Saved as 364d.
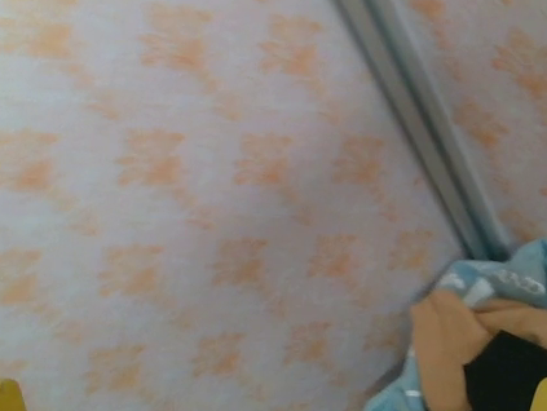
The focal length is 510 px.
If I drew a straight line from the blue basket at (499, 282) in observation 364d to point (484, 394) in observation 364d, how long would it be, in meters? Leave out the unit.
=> 0.130
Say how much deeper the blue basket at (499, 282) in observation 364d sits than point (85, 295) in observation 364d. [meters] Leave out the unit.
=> 0.062
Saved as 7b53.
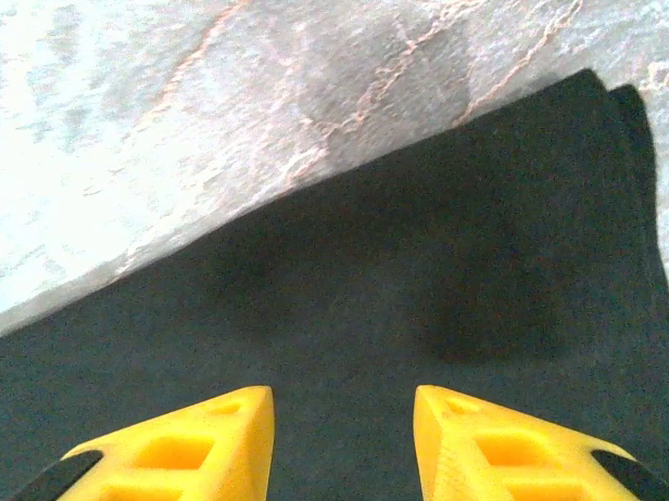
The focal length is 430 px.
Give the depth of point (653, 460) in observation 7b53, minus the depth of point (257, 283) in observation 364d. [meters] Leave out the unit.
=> -0.358
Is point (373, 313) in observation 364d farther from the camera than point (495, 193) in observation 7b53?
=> Yes
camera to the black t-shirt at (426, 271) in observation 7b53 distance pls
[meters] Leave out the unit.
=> 0.098
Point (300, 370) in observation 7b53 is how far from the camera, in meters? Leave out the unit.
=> 0.115
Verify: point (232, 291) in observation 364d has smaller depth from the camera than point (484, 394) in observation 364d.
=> No
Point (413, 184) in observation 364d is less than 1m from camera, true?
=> Yes
